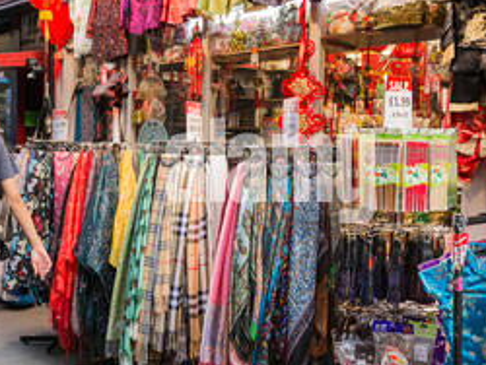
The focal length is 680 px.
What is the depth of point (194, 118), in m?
3.90
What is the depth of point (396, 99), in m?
2.98
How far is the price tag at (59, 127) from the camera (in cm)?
607.0
